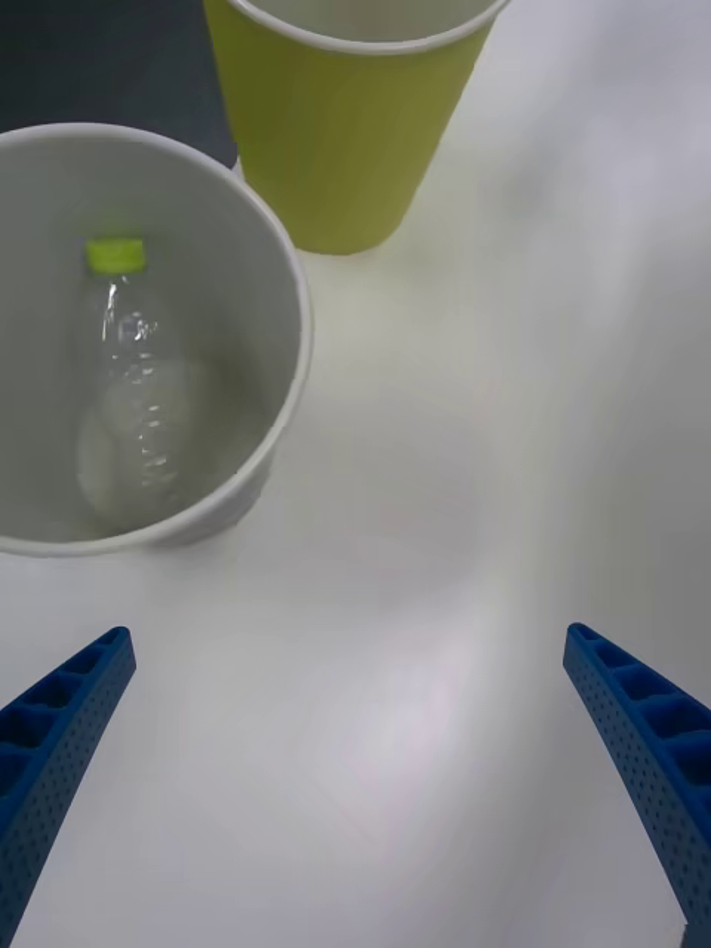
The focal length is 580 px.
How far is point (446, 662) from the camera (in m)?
0.46
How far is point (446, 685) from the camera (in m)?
0.46
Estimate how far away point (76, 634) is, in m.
0.43
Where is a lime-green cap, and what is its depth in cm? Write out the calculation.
Pixel: (99, 255)
Endpoints: (88, 256), (144, 256)
Size in the image = 144 − 88 = 56 px
Physical size ≈ 3.2 cm
Distance from the camera = focal length × physical size / size in the image = 580 × 3.2 / 56 = 33.1 cm
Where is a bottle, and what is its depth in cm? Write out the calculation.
Pixel: (134, 439)
Endpoints: (87, 385), (189, 386)
Size in the image = √((189 − 87)² + (386 − 385)²) = 102 px
Physical size ≈ 7.7 cm
Distance from the camera = focal length × physical size / size in the image = 580 × 7.7 / 102 = 43.8 cm
